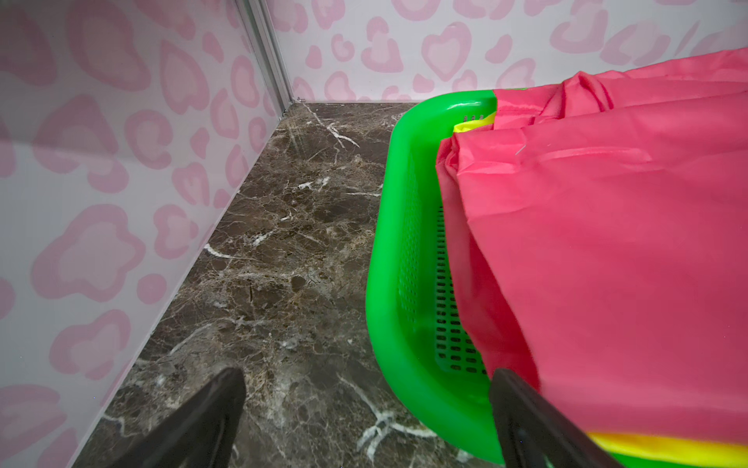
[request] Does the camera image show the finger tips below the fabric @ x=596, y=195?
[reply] yes
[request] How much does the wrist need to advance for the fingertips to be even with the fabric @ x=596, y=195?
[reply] approx. 9.0 cm
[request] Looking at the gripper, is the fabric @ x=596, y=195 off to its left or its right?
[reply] right
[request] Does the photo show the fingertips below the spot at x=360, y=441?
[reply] no
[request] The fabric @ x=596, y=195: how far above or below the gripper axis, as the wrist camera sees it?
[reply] up by 3.5 cm
